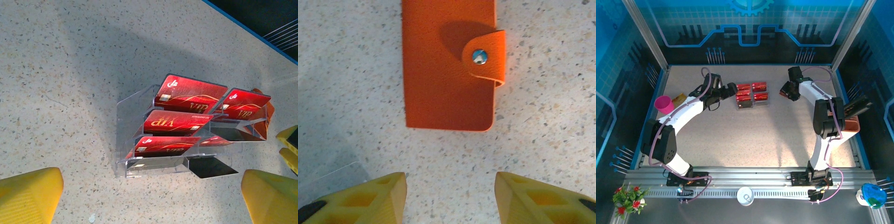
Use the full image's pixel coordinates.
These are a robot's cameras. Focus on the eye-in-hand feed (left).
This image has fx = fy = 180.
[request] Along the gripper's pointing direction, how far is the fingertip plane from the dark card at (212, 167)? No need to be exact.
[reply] Looks like 15 centimetres.
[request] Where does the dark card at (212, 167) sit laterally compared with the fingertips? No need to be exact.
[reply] Should be 10 centimetres to the right.
